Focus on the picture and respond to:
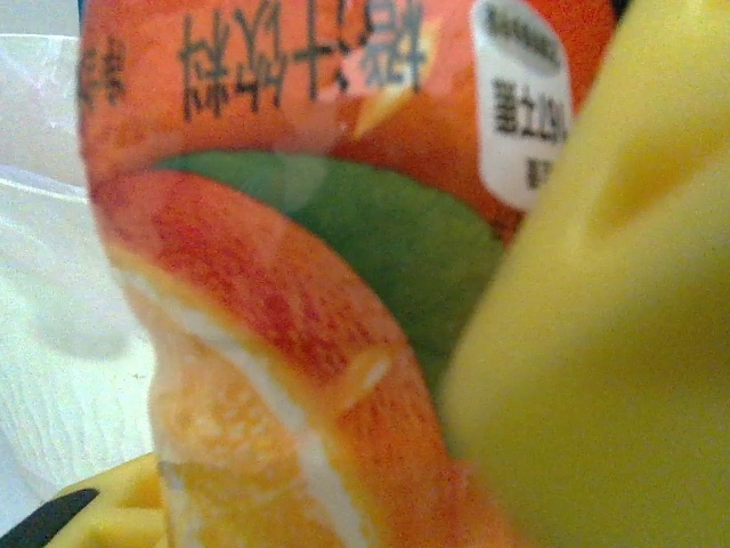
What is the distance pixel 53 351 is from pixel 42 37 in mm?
232

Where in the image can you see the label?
(285,285)

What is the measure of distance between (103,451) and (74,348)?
10.0 cm

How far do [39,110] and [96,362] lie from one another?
0.21 m

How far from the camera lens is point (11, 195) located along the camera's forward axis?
163mm

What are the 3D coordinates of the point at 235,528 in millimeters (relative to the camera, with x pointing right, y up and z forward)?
(-16, -31, 54)

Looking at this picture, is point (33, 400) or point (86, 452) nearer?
point (33, 400)

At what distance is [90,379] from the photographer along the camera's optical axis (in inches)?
9.05

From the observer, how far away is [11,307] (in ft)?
0.66

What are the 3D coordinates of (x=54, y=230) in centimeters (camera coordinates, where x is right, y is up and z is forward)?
(-11.8, 1.6, 16.8)

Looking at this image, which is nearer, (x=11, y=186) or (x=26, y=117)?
(x=11, y=186)

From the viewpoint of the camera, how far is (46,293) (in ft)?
0.62

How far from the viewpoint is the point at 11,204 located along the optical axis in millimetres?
164

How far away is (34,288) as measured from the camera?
0.622 ft

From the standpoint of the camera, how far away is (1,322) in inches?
8.34

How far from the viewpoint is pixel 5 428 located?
0.957 feet

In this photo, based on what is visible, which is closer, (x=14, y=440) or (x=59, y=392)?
(x=59, y=392)
